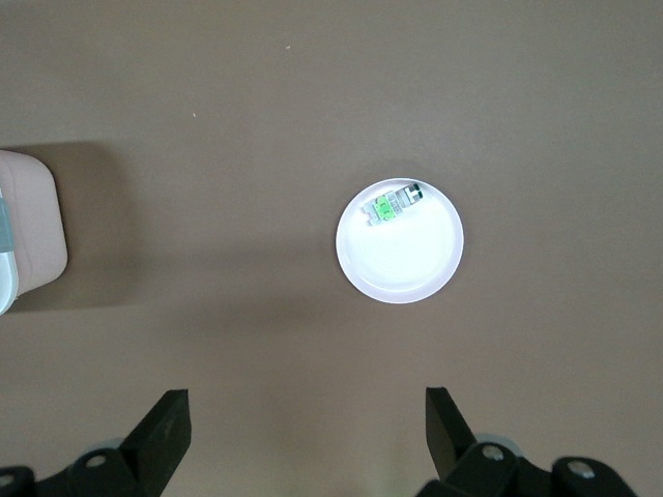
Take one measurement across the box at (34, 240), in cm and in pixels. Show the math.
Real span ≈ 19.2 cm
Endpoints: (34, 157), (34, 289)
Span in the image = 289 − 157 = 132 px
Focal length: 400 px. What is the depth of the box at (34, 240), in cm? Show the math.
Distance from the camera = focal length × real span / span in the image = 400 × 19.2 / 132 = 58.2 cm
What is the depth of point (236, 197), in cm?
60.4
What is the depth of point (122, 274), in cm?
63.2
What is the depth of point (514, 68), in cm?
55.5
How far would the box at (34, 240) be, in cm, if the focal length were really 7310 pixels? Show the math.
Distance from the camera = focal length × real span / span in the image = 7310 × 19.2 / 132 = 1063.3 cm
